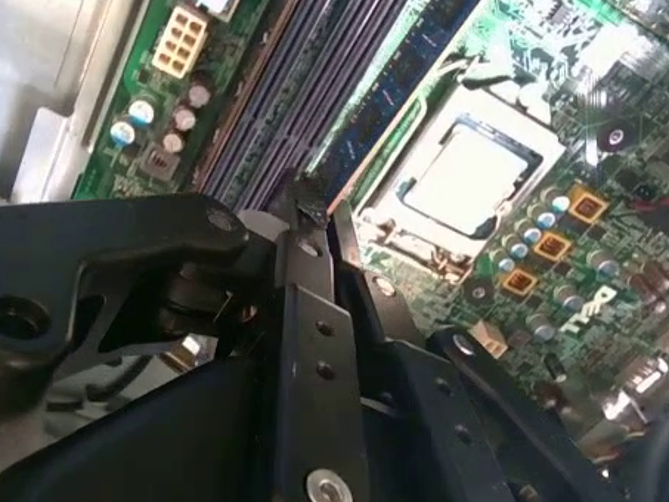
### In terms of depth, which comes first from the camera: point (594, 423) or point (541, 59)?
point (541, 59)

### closest to cam between point (52, 247) and point (68, 49)?
point (52, 247)

### Using depth, how far is point (594, 423) from point (454, 241)?
4.0 inches

### Kindly provide the distance between point (68, 49) and point (52, 247).
5.5 inches

### From the camera's point of view, which is nearer: point (64, 30) or point (454, 241)?
point (64, 30)

### What distance is point (604, 231) from the camera at?
9.0 inches

